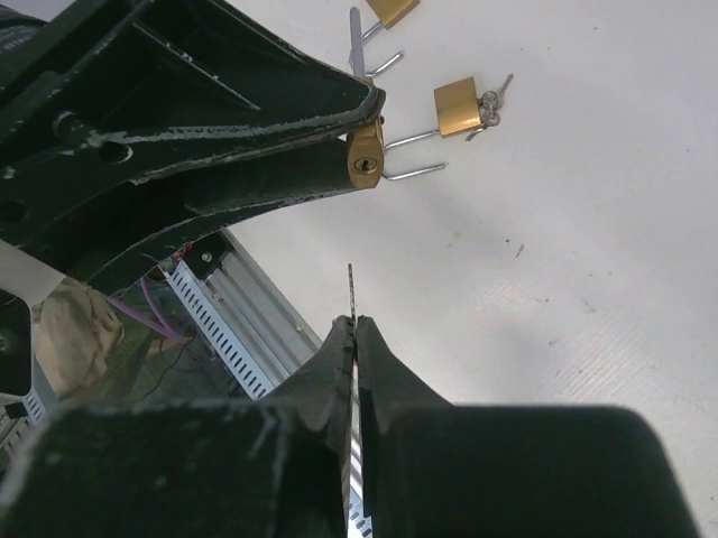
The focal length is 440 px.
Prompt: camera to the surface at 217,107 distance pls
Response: The surface at 217,107 sits about 14.3 cm away.

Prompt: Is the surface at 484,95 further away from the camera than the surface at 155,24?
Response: yes

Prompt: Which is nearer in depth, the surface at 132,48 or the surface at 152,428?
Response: I'd say the surface at 152,428.

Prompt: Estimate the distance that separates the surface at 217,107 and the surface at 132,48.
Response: 3.2 cm or so.

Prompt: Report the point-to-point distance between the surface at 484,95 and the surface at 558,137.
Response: Roughly 9.1 cm.

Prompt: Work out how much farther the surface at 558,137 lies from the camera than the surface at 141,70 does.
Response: Around 30.4 cm deeper.

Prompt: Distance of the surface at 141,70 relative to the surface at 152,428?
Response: roughly 15.0 cm

